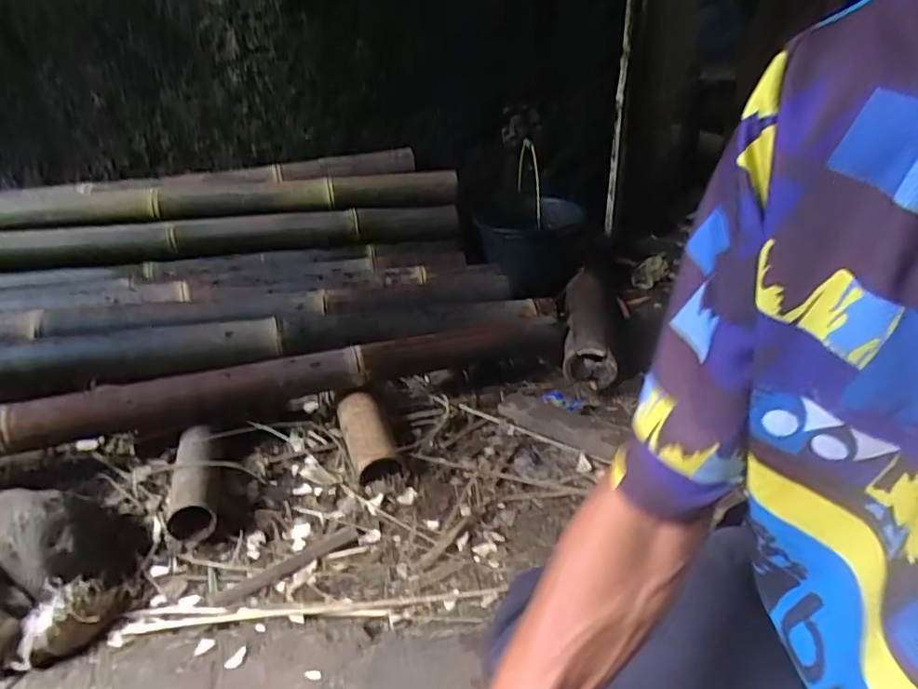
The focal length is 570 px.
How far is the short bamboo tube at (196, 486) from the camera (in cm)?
83.1
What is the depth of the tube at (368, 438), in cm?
95.0
